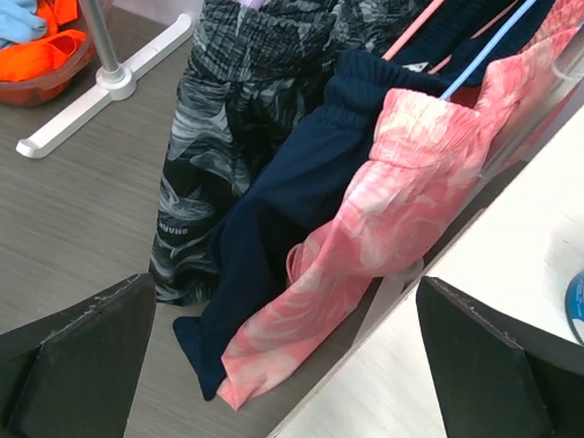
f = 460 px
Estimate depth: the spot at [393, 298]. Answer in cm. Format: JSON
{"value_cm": 58.9}

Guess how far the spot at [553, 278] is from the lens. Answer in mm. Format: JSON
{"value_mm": 267}

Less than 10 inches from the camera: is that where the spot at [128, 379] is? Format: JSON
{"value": true}

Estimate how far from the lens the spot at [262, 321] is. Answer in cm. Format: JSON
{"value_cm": 37.3}

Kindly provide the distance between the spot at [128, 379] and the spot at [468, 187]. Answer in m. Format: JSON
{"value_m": 0.320}

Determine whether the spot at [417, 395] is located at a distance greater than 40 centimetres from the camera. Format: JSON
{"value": false}

